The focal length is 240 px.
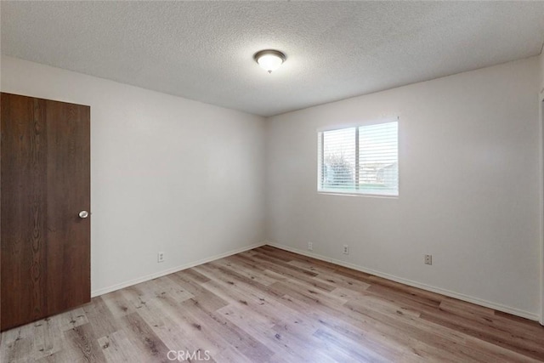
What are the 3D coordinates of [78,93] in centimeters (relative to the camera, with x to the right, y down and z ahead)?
(-218, -99, 272)

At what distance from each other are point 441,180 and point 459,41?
148 centimetres

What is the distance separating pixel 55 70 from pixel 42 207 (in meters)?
1.46

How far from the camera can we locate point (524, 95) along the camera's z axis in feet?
7.79

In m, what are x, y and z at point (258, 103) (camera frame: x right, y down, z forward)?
(-0.22, -1.28, 3.93)

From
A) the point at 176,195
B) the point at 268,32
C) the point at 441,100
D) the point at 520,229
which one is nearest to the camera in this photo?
the point at 268,32

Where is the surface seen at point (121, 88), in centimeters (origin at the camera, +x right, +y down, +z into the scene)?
(-189, -116, 302)

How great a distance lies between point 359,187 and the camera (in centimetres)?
360

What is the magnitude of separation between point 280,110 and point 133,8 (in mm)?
2941

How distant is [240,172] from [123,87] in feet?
7.11

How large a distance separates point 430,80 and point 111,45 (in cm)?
343

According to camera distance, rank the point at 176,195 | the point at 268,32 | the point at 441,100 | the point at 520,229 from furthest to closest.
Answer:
the point at 176,195, the point at 441,100, the point at 520,229, the point at 268,32

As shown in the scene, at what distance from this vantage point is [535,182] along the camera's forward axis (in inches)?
91.8

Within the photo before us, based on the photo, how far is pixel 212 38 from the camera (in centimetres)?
204

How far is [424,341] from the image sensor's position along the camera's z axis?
79.8 inches

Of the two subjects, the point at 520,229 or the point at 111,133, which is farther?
the point at 111,133

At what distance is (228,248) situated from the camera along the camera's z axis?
4.25m

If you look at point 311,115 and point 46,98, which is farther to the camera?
point 311,115

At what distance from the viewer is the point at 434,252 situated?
9.49ft

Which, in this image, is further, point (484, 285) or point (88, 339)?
point (484, 285)

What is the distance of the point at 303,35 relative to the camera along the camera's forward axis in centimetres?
200

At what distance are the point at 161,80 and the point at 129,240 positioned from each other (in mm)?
2054

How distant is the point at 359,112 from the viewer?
3531 millimetres
